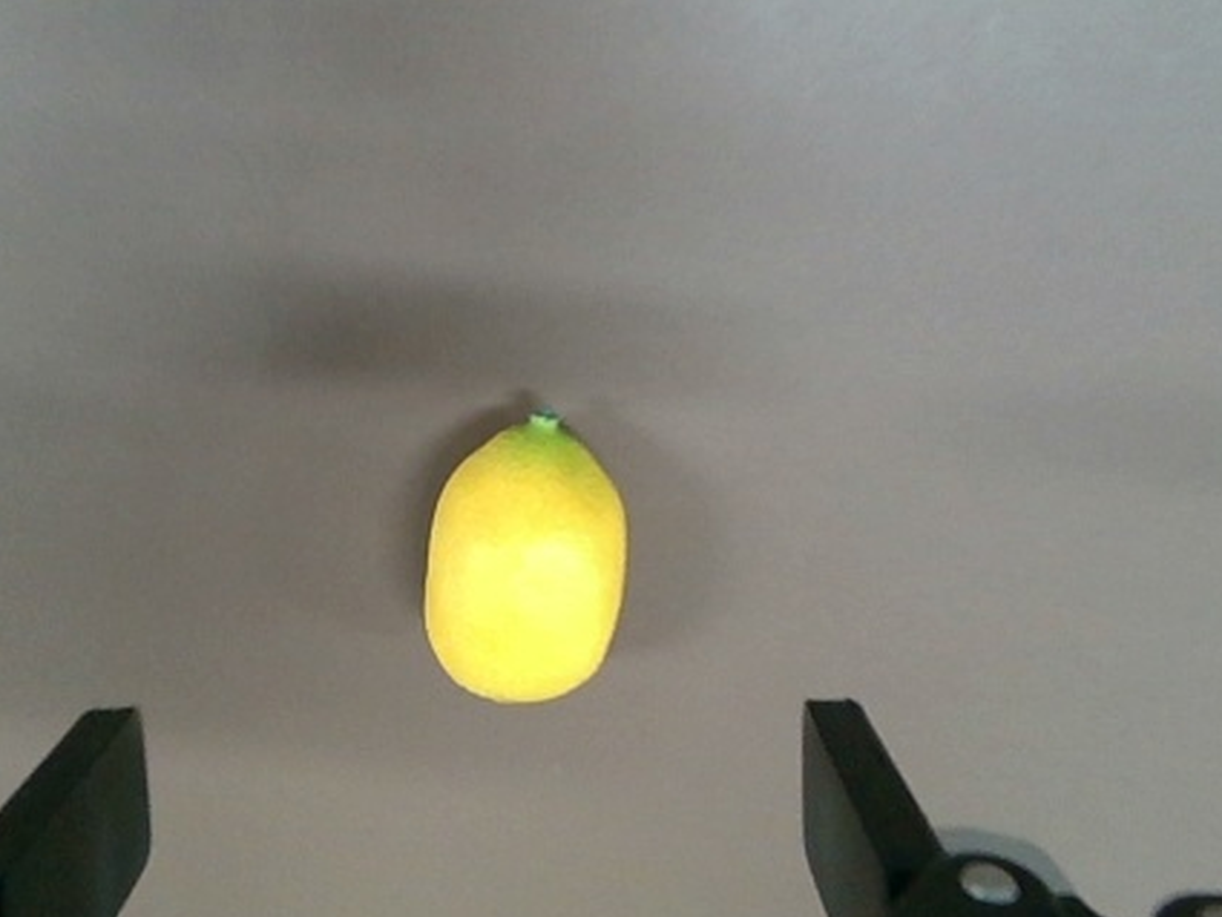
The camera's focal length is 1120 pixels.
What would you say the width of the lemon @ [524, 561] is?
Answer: 5.9 cm
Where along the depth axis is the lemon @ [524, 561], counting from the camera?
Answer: 31.3 cm
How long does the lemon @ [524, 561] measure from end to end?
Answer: 8.4 cm
